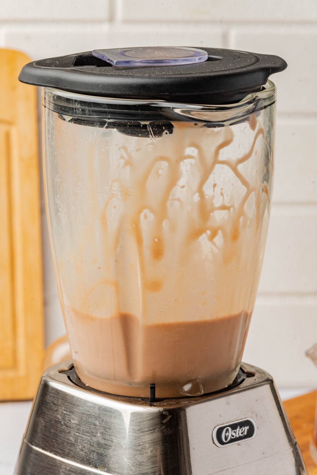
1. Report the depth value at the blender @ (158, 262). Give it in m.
0.516 m, roughly.
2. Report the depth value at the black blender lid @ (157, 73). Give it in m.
0.473 m, roughly.
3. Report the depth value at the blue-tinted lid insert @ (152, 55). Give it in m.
0.519 m, roughly.
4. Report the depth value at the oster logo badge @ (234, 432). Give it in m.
0.519 m, roughly.
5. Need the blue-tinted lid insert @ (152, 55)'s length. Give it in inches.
2.7 in, roughly.
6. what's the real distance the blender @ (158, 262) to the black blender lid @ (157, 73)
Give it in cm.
Approximately 11.6 cm.
